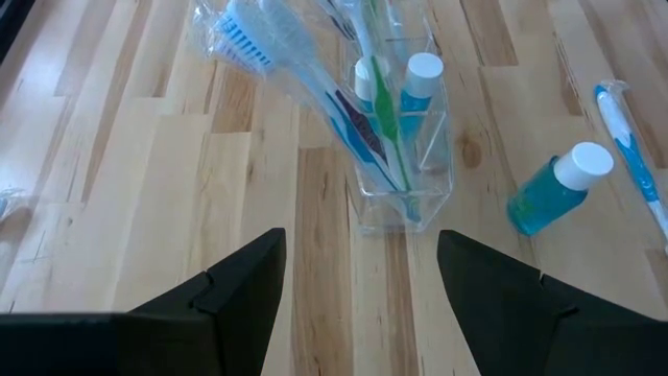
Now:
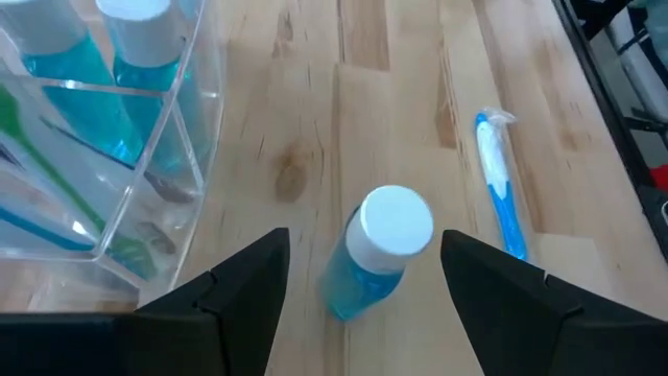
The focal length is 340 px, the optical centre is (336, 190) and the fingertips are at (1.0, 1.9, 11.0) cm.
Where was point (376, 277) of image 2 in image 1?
[574, 193]
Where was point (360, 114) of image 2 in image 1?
[506, 101]
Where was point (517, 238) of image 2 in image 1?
[645, 173]
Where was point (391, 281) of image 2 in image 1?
[581, 196]
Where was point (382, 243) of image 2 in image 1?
[587, 172]
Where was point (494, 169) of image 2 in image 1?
[617, 127]
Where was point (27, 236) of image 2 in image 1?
[388, 184]
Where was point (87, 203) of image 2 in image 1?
[405, 172]
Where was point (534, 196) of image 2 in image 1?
[653, 142]
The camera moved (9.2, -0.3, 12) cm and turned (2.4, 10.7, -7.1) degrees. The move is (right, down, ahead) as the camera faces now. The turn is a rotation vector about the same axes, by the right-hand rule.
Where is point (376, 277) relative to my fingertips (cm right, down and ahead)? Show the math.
Same point in image 1: (574, 193)
Lens distortion: small
Corrected for the turn = (574, 193) rotated by (-2.4, -10.7, 7.1) degrees = (487, 229)
Disparity in x = 487 - 376 = 111 px
Pixels from centre = 487 - 336 = 151 px
Depth = (focal length * move right - pixels from centre * move ahead) / disparity = (340 * 9.2 - 151 * 12) / 111 = (3128 - 1812) / 111 = 1316 / 111 = 11.9 cm
Right of the camera = (x - centre x) * depth / focal length = (376 - 336) * 11.9 / 340 = 1.4 cm
Down from the camera = (y - centre y) * depth / focal length = (277 - 190) * 11.9 / 340 = 3.0 cm
Offset = (right, down, depth) - fingertips = (1.4, 3.0, 11.9) - (1.0, 1.9, 11.0) = (0.4, 1.1, 0.9) cm
Between the fingers? maybe
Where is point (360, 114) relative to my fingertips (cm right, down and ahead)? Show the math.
Same point in image 1: (506, 101)
Lens distortion: small
Corrected for the turn = (506, 101) rotated by (-2.4, -10.7, 7.1) degrees = (440, 138)
Disparity in x = 440 - 360 = 80 px
Pixels from centre = 440 - 336 = 104 px
Depth = (focal length * move right - pixels from centre * move ahead) / disparity = (340 * 9.2 - 104 * 12) / 80 = (3128 - 1248) / 80 = 1880 / 80 = 23.5 cm
Right of the camera = (x - centre x) * depth / focal length = (360 - 336) * 23.5 / 340 = 1.7 cm
Down from the camera = (y - centre y) * depth / focal length = (114 - 190) * 23.5 / 340 = -5.3 cm
Offset = (right, down, depth) - fingertips = (1.7, -5.3, 23.5) - (1.0, 1.9, 11.0) = (0.7, -7.2, 12.5) cm
Between the fingers? no
